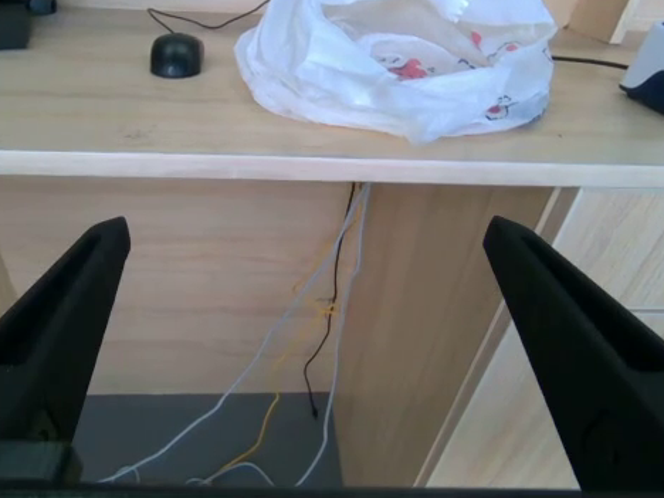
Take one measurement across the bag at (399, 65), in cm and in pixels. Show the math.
Physical size ≈ 27.5 cm
Edges: (239, 65), (552, 65)
Size in pixels = 552 − 239 = 313 px
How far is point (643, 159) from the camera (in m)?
0.351
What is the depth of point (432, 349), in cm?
57.4
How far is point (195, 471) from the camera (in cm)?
105.3
